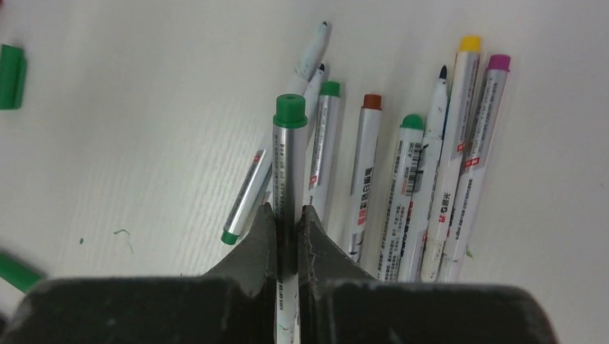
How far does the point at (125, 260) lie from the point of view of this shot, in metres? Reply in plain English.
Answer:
The point at (125, 260) is at a depth of 0.219 m.
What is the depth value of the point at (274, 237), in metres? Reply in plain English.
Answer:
The estimated depth of the point at (274, 237) from the camera is 0.106 m.
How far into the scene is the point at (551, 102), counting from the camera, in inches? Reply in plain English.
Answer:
In this image, the depth of the point at (551, 102) is roughly 6.9 in.
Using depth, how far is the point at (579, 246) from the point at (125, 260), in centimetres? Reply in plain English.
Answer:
The actual distance between the point at (579, 246) and the point at (125, 260) is close to 25.3 cm.
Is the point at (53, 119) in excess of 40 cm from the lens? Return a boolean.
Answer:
false
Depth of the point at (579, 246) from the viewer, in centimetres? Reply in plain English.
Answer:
Measured from the camera, the point at (579, 246) is 17.8 cm away.
